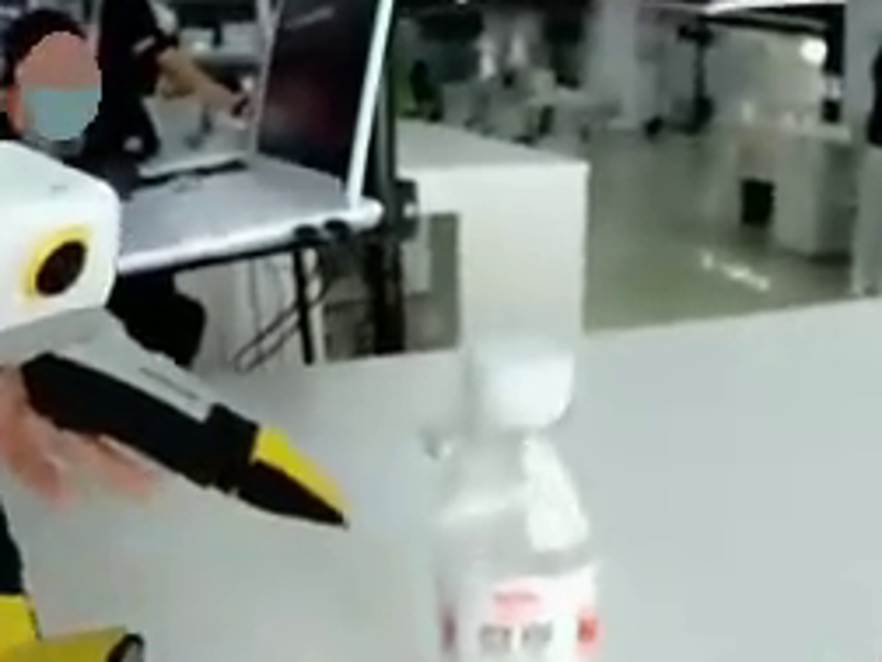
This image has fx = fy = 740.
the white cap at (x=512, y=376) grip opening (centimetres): 3
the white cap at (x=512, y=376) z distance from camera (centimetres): 21
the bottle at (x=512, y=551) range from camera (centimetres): 22
